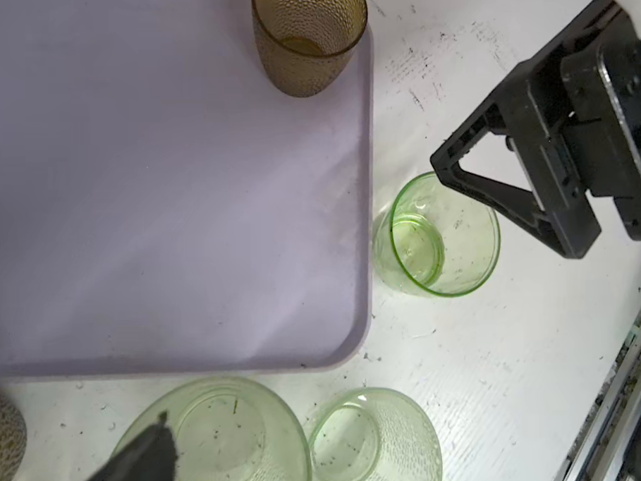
Q: Need depth of the surface at [629, 346] from the camera.
A: 37.3 centimetres
Q: Tell me if the surface at [16, 419] is nearer to the camera than 50 centimetres.
A: yes
Q: I want to know how far the surface at [302, 279] is from the camera.
A: 34.2 centimetres
Q: Does the surface at [35, 251] fall at a range of less than 50 centimetres from the camera?
A: yes
Q: depth of the surface at [151, 226]
A: 33.5 centimetres
Q: Report the point-to-point distance between the surface at [371, 25] and the surface at [302, 279].
A: 21.1 centimetres
Q: Depth of the surface at [214, 1] from the viewer?
A: 37.1 centimetres
Q: Taking depth into account, what's the distance between the surface at [35, 251] and the surface at [151, 226]?
A: 6.3 centimetres
